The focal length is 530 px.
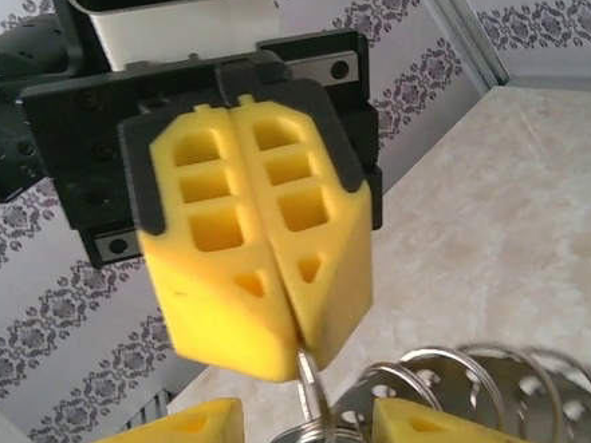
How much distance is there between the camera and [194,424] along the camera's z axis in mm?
81

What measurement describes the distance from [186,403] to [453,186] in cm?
48.2

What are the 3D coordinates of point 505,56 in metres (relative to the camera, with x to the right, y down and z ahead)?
(0.326, -0.255, 0.807)

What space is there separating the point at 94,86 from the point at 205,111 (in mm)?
33

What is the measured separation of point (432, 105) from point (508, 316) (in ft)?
1.483

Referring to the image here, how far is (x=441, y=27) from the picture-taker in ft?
2.676

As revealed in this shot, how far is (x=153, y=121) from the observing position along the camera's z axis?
12.9cm

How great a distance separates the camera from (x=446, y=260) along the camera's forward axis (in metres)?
0.606

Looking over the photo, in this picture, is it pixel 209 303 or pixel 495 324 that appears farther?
pixel 495 324

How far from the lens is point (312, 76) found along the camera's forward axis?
0.166m

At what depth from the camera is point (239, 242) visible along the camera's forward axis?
0.381 feet

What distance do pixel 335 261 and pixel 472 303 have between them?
0.469 m

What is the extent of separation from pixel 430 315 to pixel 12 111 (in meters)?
0.457

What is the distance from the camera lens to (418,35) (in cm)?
80.9

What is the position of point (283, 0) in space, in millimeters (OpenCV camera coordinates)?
(-16, -307, 733)

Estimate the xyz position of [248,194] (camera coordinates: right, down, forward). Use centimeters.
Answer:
(-1.0, -0.6, 11.5)

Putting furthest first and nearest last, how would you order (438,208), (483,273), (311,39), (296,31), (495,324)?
(296,31) > (438,208) > (483,273) > (495,324) > (311,39)

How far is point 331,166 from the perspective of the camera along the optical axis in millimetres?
120

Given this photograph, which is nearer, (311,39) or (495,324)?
(311,39)

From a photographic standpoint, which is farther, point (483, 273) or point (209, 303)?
point (483, 273)

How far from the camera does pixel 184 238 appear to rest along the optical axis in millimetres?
108

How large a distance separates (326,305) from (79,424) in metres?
0.830

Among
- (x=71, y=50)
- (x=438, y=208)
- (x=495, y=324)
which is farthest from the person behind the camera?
(x=438, y=208)
